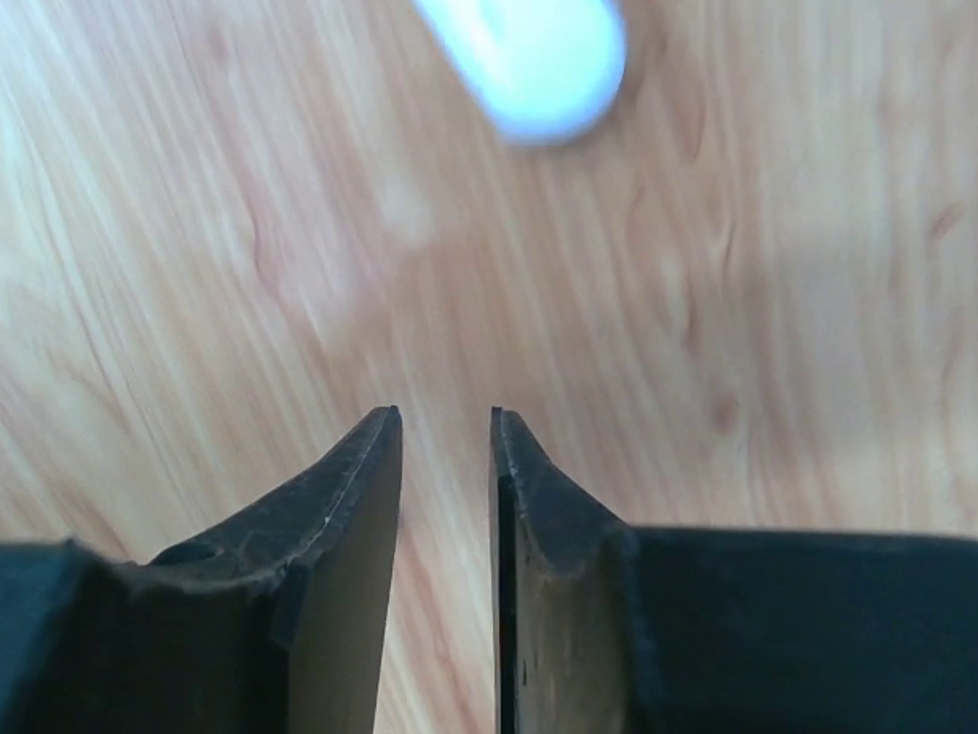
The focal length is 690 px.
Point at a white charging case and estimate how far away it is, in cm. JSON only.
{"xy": [519, 40], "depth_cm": 16.1}
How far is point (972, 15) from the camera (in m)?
0.183
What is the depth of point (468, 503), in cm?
22.5
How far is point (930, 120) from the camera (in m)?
0.191
